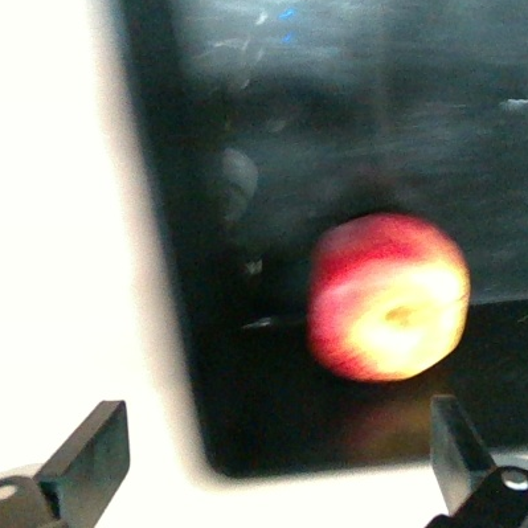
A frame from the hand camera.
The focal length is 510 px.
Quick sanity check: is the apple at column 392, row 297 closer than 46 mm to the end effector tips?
no
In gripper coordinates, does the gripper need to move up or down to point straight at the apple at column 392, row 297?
up
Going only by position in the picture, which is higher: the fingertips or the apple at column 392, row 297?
the apple at column 392, row 297
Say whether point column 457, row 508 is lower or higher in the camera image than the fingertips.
lower
